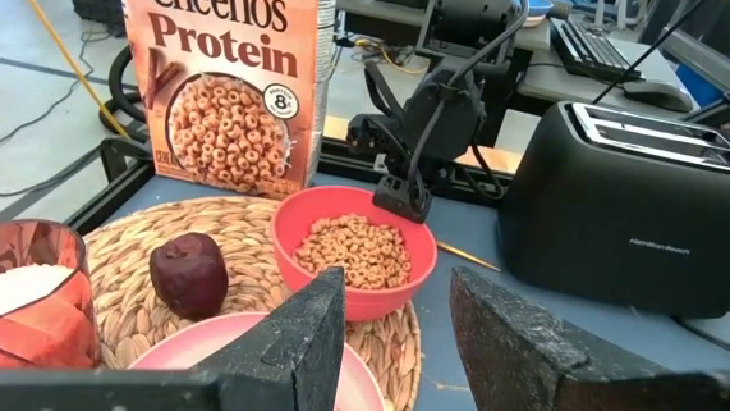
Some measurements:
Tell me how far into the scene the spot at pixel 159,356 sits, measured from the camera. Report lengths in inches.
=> Maybe 12.0 in.
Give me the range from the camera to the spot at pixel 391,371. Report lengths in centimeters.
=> 34.7 cm or so.
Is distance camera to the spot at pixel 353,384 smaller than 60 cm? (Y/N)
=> Y.
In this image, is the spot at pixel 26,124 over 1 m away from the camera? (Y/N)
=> Y.
